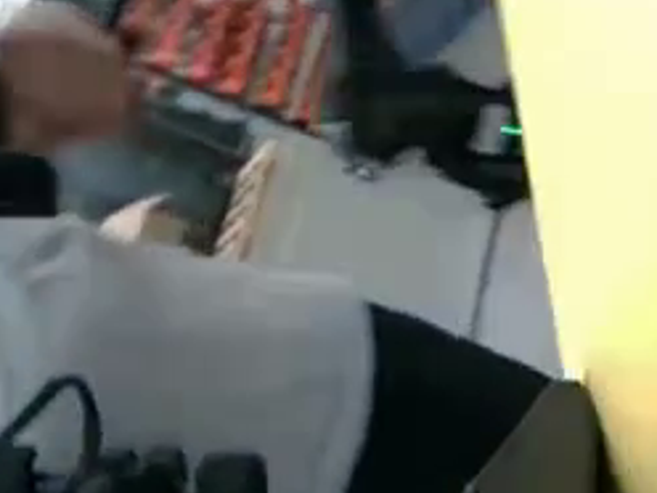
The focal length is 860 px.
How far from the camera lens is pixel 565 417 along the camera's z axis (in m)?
0.087

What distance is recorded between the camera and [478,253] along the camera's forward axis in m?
2.553

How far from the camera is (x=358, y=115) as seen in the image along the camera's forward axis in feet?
1.888

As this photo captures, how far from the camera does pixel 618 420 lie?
8.4cm

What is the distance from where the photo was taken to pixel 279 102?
366.1 cm

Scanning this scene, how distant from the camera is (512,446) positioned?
80 mm
